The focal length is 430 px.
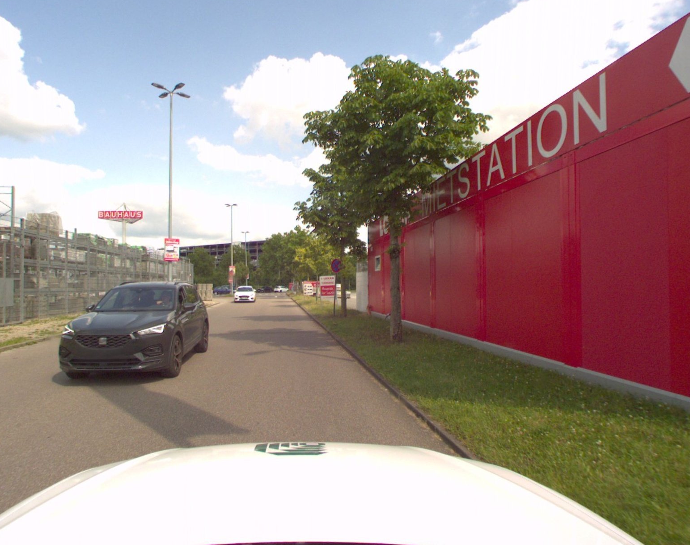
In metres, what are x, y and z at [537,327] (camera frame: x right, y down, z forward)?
(2.68, 0.79, 6.68)

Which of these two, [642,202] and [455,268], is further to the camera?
[455,268]

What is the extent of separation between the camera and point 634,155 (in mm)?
5003

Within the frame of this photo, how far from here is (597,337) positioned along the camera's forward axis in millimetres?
5516

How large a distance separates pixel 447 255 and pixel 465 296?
124 centimetres

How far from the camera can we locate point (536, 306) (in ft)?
21.9

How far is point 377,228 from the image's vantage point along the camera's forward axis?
16.3 m

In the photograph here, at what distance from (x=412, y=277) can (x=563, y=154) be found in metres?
6.50

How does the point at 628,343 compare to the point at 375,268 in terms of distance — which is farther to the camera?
the point at 375,268

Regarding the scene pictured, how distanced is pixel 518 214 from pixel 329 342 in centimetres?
589

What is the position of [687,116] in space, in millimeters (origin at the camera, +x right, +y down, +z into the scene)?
(3042, -1392, 4451)

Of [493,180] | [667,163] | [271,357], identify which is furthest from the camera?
[271,357]

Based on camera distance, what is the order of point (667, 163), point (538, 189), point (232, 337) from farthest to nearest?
point (232, 337) > point (538, 189) > point (667, 163)

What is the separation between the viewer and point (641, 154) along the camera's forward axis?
491 cm

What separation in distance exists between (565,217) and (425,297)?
5.37 meters

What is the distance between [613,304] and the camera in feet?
17.4

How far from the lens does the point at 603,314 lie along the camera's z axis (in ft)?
17.8

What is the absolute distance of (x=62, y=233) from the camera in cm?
1895

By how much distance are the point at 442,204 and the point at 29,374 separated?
29.4ft

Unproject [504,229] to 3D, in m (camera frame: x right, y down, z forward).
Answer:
(2.53, -0.70, 7.58)

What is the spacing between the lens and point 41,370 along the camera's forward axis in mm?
7445

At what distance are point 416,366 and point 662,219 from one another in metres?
3.79

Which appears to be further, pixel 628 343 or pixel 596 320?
pixel 596 320
